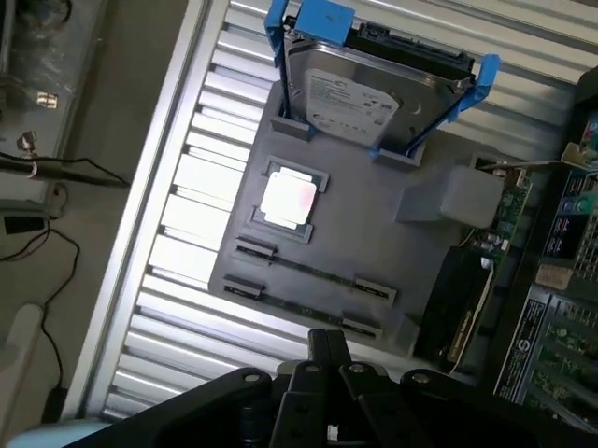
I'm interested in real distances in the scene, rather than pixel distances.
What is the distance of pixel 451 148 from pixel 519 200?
0.303ft

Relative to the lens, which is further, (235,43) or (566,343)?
(235,43)

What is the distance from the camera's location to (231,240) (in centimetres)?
33.6

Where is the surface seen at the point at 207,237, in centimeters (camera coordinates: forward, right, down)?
(34.3, -8.4, 0.9)

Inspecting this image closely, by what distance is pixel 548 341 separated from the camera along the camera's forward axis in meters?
0.305

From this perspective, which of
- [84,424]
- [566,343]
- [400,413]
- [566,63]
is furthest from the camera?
[566,63]

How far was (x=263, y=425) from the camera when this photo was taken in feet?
0.321

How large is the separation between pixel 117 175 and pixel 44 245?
1.195 feet

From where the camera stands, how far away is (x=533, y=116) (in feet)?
1.093

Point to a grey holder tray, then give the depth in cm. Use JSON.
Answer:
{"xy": [392, 243], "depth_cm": 33.2}

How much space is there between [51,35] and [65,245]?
25.30 inches

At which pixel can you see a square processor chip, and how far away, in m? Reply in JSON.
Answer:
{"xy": [288, 198], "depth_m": 0.321}

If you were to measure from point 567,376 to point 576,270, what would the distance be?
0.267 feet

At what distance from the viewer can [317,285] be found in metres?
0.333

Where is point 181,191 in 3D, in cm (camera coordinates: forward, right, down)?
(34.8, -11.0, -3.5)

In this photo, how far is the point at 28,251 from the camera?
1231 mm

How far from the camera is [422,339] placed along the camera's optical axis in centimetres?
29.4

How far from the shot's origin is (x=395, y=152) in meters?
0.314

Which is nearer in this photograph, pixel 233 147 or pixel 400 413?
pixel 400 413
